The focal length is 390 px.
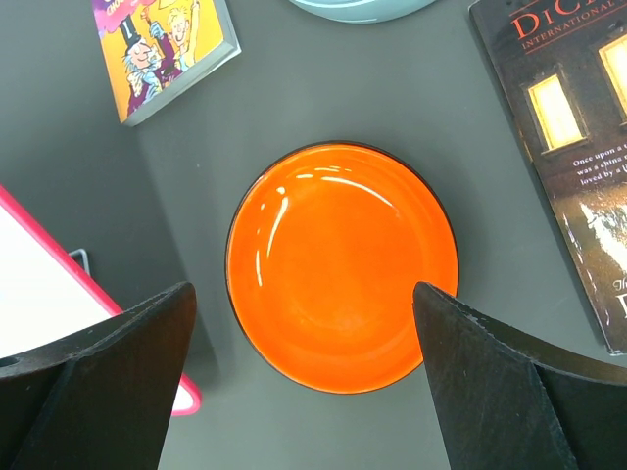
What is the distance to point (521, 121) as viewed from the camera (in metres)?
0.200

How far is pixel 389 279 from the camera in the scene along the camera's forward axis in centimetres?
23.3

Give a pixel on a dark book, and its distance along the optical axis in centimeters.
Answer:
(578, 147), 18.8 centimeters

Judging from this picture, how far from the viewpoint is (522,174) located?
21.0 cm

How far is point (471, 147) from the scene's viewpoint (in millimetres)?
222

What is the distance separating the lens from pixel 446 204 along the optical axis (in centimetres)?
22.8

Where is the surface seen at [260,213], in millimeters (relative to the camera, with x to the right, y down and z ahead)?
(-36, -17, 263)

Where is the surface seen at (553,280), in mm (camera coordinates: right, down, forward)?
(128, 23, 204)

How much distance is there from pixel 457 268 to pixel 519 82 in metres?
0.103

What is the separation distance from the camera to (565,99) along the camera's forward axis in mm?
190

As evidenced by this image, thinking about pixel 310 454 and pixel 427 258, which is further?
pixel 310 454

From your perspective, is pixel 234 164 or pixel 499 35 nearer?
pixel 499 35

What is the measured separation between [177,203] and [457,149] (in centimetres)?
22.2

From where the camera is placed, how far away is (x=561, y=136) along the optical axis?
191mm

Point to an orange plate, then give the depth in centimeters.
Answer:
(343,264), 24.7 centimeters

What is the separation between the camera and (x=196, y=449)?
1.022 feet

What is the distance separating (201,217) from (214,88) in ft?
0.341

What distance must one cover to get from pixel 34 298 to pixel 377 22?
27.6 centimetres

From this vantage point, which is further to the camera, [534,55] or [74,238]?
[74,238]
